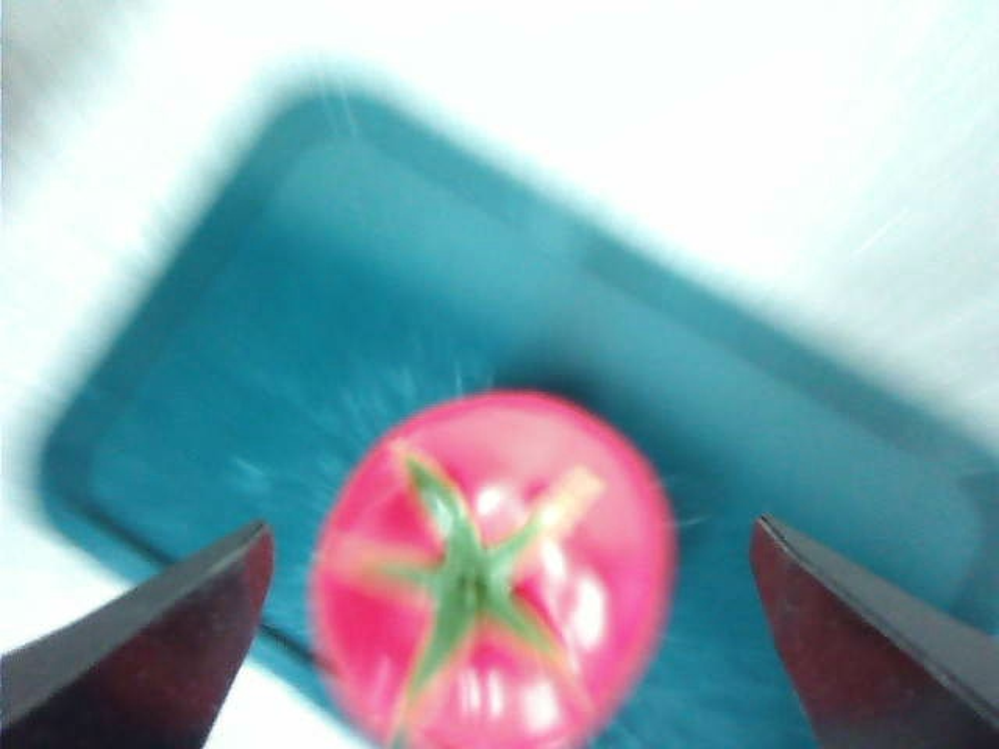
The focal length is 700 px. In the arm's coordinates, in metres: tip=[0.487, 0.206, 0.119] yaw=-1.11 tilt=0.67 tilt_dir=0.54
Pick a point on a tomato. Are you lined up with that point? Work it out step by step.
Tomato: at (490, 568)
Going straight down, the gripper lands at: (521, 546)
Error right in the picture ≈ -0.006 m
Error up in the picture ≈ -0.004 m
Picture right, in the arm's axes = (cos(yaw), sin(yaw)) = (cos(-1.11), sin(-1.11)) = (0.445, -0.896)
Picture up, in the arm's axes = (-sin(yaw), cos(yaw)) = (0.896, 0.445)
Move = error right * picture right + error up * picture up = -0.006 * (0.445, -0.896) + (-0.004) * (0.896, 0.445) = (-0.006, 0.004) m
Goal = tip + move = (0.487, 0.206) + (-0.006, 0.004) = (0.481, 0.210) m
Length of the move = sqrt((-0.006)^2 + 0.004^2) = 0.007 m
Lined up (within 0.02 m)? 0.007 < 0.02, so yes
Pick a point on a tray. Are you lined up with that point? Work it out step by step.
Tray: at (234, 390)
Going straight down, the gripper lands at: (521, 546)
Error right in the picture ≈ -0.086 m
Error up in the picture ≈ 0.047 m
Picture right, in the arm's axes = (cos(yaw), sin(yaw)) = (cos(-1.11), sin(-1.11)) = (0.445, -0.896)
Picture up, in the arm's axes = (-sin(yaw), cos(yaw)) = (0.896, 0.445)
Move = error right * picture right + error up * picture up = -0.086 * (0.445, -0.896) + 0.047 * (0.896, 0.445) = (0.004, 0.098) m
Goal = tip + move = (0.487, 0.206) + (0.004, 0.098) = (0.491, 0.304) m
Length of the move = sqrt(0.004^2 + 0.098^2) = 0.098 m
Lined up (within 0.02 m)? 0.098 >= 0.02, so no
